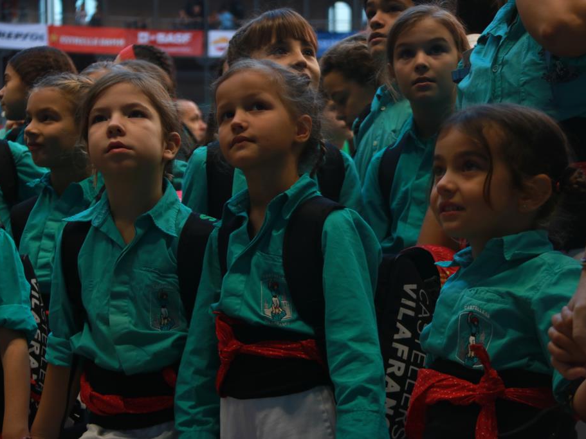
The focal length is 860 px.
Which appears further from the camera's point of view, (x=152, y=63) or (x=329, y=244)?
(x=152, y=63)

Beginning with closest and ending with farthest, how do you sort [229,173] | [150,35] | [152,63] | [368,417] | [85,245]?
[368,417], [85,245], [229,173], [152,63], [150,35]

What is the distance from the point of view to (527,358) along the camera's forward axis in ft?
6.00

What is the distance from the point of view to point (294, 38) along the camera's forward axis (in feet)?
11.1

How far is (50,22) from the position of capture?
26.8m

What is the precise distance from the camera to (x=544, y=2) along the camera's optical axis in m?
2.08

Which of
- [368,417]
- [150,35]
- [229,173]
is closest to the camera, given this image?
[368,417]

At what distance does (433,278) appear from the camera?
8.02 feet

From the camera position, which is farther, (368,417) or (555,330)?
(368,417)

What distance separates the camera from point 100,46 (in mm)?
26083

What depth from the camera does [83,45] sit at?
25973 millimetres

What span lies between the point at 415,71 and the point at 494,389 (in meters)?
1.65

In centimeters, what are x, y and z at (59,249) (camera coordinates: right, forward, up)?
(-70, 258, -9)

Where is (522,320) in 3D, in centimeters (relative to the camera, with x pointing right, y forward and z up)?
(49, 184, -22)

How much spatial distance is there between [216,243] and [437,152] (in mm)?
692

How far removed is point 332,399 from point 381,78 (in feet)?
6.99

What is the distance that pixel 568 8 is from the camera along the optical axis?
2048 millimetres

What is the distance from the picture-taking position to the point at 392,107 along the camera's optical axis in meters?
3.67

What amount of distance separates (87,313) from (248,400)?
2.02 ft

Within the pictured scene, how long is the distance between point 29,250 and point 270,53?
123cm

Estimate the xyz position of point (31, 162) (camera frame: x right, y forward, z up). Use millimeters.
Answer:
(-1178, 3867, 258)

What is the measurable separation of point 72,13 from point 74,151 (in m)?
26.0

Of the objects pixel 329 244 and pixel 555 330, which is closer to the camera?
pixel 555 330
